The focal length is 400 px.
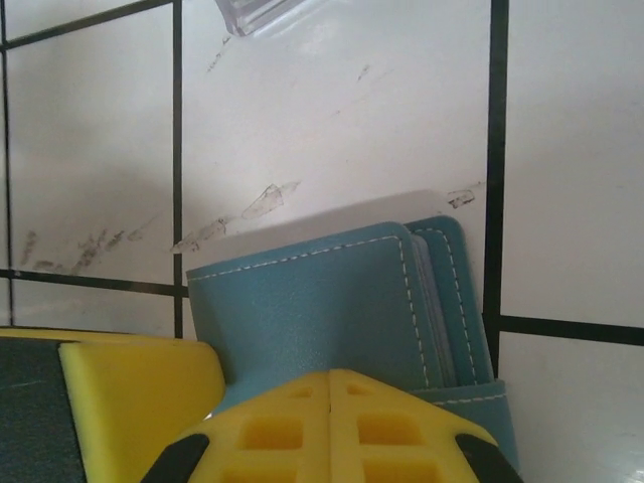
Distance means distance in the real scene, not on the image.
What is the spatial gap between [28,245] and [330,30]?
156mm

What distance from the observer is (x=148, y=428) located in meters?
0.087

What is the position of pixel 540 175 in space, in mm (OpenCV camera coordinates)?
(50, -16, 91)

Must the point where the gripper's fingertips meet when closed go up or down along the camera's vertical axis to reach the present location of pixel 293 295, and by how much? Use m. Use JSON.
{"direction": "up", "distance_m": 0.022}

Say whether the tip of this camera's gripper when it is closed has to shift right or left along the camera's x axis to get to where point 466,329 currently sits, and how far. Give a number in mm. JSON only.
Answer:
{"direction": "right", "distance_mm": 32}

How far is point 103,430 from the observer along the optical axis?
8.0cm

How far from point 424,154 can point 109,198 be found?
4.62 inches

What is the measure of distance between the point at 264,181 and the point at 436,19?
0.063 metres

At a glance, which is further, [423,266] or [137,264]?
[137,264]

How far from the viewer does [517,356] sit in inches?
3.72

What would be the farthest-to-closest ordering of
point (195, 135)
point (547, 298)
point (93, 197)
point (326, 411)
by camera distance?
point (93, 197) → point (195, 135) → point (547, 298) → point (326, 411)

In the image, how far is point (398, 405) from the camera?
7.2 cm

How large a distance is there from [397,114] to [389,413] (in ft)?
0.239

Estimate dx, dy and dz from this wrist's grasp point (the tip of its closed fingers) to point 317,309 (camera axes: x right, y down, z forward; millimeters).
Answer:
(-3, -19, 6)

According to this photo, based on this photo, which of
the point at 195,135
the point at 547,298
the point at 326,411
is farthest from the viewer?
the point at 195,135

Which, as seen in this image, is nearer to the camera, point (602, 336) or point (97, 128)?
point (602, 336)

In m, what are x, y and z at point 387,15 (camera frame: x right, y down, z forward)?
(0.017, -0.061, 0.104)

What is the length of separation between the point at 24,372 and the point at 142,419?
0.025 metres

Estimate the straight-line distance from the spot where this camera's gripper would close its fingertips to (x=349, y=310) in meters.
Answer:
0.020

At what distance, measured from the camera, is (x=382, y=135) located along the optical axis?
0.347ft

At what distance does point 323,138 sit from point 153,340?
72 mm

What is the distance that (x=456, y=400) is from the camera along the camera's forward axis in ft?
0.286

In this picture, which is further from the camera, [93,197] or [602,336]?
[93,197]

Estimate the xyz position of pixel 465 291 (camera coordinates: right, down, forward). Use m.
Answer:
(0.034, 0.011, 0.094)

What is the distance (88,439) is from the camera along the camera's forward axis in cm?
7.8

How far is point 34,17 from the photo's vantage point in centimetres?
16.4

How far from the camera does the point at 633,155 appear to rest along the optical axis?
0.274ft
